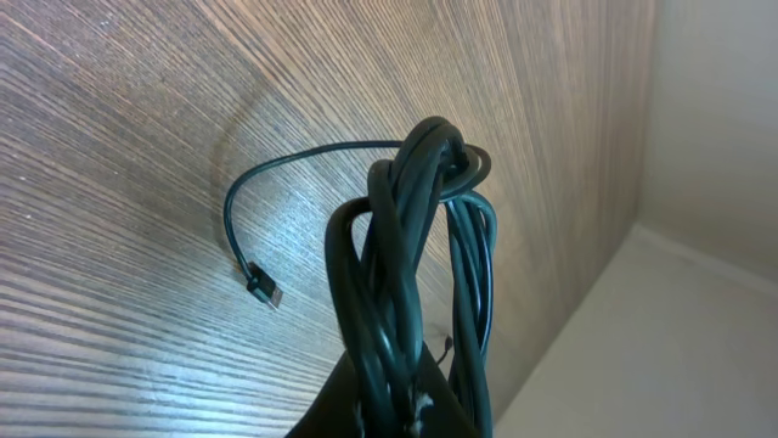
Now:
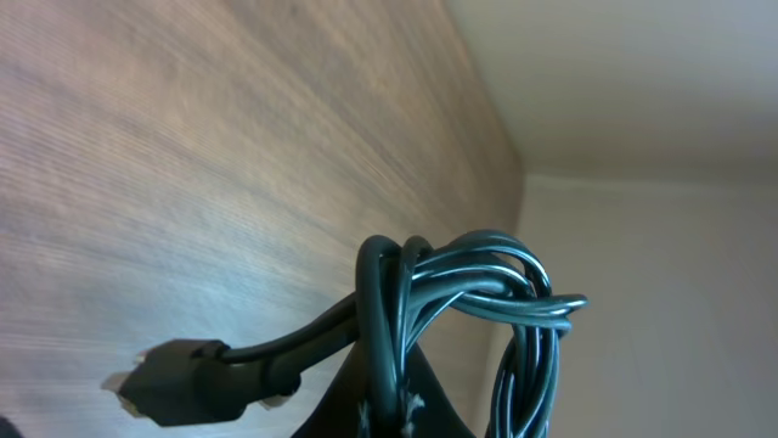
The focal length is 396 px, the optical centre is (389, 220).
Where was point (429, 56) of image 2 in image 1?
[616, 76]
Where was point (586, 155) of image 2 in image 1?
[715, 228]
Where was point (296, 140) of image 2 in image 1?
[485, 120]
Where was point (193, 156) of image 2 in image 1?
[411, 106]
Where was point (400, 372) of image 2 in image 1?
on the gripper
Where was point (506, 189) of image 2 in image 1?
[613, 230]
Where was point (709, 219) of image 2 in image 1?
out of view
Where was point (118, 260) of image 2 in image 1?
[326, 178]
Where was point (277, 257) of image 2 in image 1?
hidden
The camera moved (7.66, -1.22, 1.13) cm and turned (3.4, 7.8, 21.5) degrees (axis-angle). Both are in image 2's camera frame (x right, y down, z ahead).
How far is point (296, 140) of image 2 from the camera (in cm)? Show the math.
In image 1: (485, 120)
Lens distortion: small
With the camera's turn undone = (485, 120) rotated by (-3.4, -7.8, -21.5) degrees = (392, 128)
Disparity in x = 392 − 296 = 96 px
Pixels from centre = 392 − 389 = 3 px
Depth = (focal length × move right − pixels from centre × move ahead) / disparity = (396 × 7.66 − 3 × 1.13) / 96 = (3033.36 − 3.39) / 96 = 3029.97 / 96 = 31.6 cm
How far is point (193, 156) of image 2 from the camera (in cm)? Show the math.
In image 1: (411, 106)
Lens distortion: small
With the camera's turn undone = (411, 106) rotated by (-3.4, -7.8, -21.5) degrees = (320, 140)
Disparity in x = 320 − 193 = 127 px
Pixels from centre = 320 − 389 = -69 px
Depth = (focal length × move right − pixels from centre × move ahead) / disparity = (396 × 7.66 − (-69) × 1.13) / 127 = (3033.36 − (-77.97)) / 127 = 3111.33 / 127 = 24.5 cm
